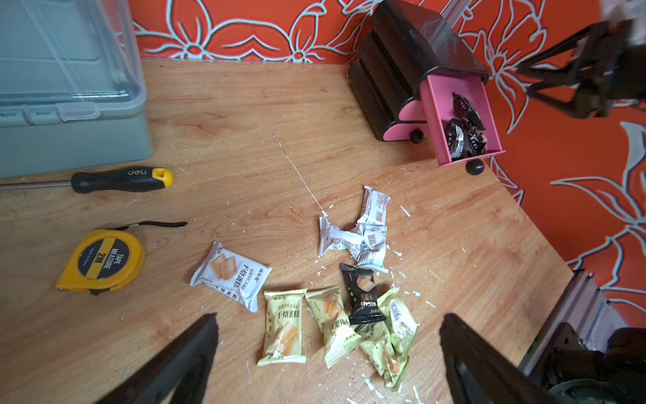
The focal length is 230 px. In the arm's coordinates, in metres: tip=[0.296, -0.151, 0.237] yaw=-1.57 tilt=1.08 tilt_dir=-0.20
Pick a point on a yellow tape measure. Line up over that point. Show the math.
Yellow tape measure: at (106, 261)
Spot straight below the gripper: (262, 342)
Error right in the image ≈ -0.172 m
Error up in the image ≈ 0.066 m
Image right, in the arm's axes = (cos(yaw), sin(yaw)) = (cos(-1.57), sin(-1.57)) = (0.001, -1.000)
Image up, in the arm's axes = (-sin(yaw), cos(yaw)) = (1.000, 0.001)
Move = error right × image right + error up × image up = -0.172 × (0.001, -1.000) + 0.066 × (1.000, 0.001) = (0.066, 0.172) m
Target = tip + move = (0.296, -0.151) + (0.066, 0.172) = (0.362, 0.021) m
Length of the move = √(0.066² + 0.172²) = 0.184 m
Lined up already (within 0.02 m)? 0.184 ≥ 0.02, so no
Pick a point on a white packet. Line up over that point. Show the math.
White packet: at (227, 272)
Spot straight below the gripper: (262, 342)
Error right in the image ≈ -0.052 m
Error up in the image ≈ 0.066 m
Image right, in the arm's axes = (cos(yaw), sin(yaw)) = (cos(-1.57), sin(-1.57)) = (0.001, -1.000)
Image up, in the arm's axes = (-sin(yaw), cos(yaw)) = (1.000, 0.001)
Move = error right × image right + error up × image up = -0.052 × (0.001, -1.000) + 0.066 × (1.000, 0.001) = (0.066, 0.052) m
Target = tip + move = (0.296, -0.151) + (0.066, 0.052) = (0.362, -0.099) m
Length of the move = √(0.066² + 0.052²) = 0.084 m
Lined up already (within 0.02 m)? 0.084 ≥ 0.02, so no
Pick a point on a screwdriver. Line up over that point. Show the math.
Screwdriver: at (133, 178)
Spot straight below the gripper: (262, 342)
Error right in the image ≈ -0.183 m
Error up in the image ≈ 0.160 m
Image right, in the arm's axes = (cos(yaw), sin(yaw)) = (cos(-1.57), sin(-1.57)) = (0.001, -1.000)
Image up, in the arm's axes = (-sin(yaw), cos(yaw)) = (1.000, 0.001)
Move = error right × image right + error up × image up = -0.183 × (0.001, -1.000) + 0.160 × (1.000, 0.001) = (0.160, 0.183) m
Target = tip + move = (0.296, -0.151) + (0.160, 0.183) = (0.456, 0.032) m
Length of the move = √(0.160² + 0.183²) = 0.243 m
Lined up already (within 0.02 m)? 0.243 ≥ 0.02, so no
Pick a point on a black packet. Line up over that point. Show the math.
Black packet: at (366, 313)
Spot straight below the gripper: (262, 342)
Error right in the image ≈ 0.132 m
Error up in the image ≈ 0.031 m
Image right, in the arm's axes = (cos(yaw), sin(yaw)) = (cos(-1.57), sin(-1.57)) = (0.001, -1.000)
Image up, in the arm's axes = (-sin(yaw), cos(yaw)) = (1.000, 0.001)
Move = error right × image right + error up × image up = 0.132 × (0.001, -1.000) + 0.031 × (1.000, 0.001) = (0.031, -0.132) m
Target = tip + move = (0.296, -0.151) + (0.031, -0.132) = (0.327, -0.283) m
Length of the move = √(0.031² + (-0.132)²) = 0.136 m
Lined up already (within 0.02 m)? 0.136 ≥ 0.02, so no
